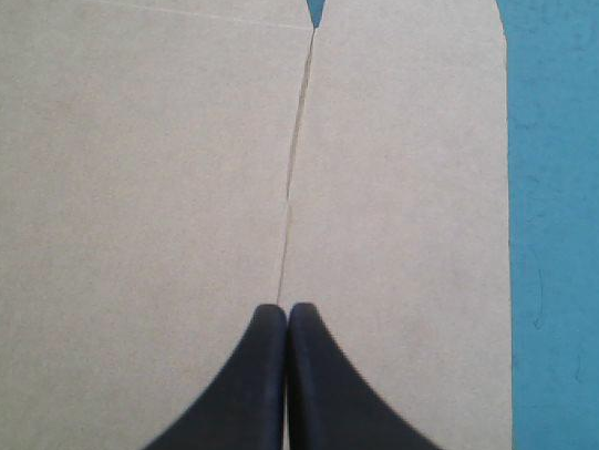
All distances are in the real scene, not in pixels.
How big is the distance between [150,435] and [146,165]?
124 millimetres

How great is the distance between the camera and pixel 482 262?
9.69 inches

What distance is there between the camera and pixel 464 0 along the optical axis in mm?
307

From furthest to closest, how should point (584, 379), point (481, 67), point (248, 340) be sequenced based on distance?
point (481, 67) > point (584, 379) > point (248, 340)

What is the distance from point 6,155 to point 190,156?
0.325 ft

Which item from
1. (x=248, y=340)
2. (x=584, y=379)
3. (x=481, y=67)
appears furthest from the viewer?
(x=481, y=67)

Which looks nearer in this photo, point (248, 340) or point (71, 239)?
point (248, 340)

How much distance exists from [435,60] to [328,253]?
0.124m

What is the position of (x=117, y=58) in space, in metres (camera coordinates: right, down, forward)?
(-0.100, -0.092, 0.295)

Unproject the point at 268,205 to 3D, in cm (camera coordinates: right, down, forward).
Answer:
(-1.5, -0.9, 25.9)

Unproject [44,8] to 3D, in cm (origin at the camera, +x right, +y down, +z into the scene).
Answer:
(-15.2, -12.9, 31.8)

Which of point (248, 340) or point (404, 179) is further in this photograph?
point (404, 179)

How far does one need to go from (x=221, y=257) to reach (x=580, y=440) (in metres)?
0.160

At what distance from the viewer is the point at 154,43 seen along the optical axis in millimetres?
298

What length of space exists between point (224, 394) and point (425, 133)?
0.217 meters

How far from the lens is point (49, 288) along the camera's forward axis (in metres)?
0.249

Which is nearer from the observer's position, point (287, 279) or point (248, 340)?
point (248, 340)

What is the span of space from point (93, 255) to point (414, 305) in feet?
0.484

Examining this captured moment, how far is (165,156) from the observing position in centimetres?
27.1

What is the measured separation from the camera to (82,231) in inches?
10.17

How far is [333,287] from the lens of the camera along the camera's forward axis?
0.244 m

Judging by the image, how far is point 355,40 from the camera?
301 millimetres

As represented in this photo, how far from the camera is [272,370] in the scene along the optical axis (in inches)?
3.57
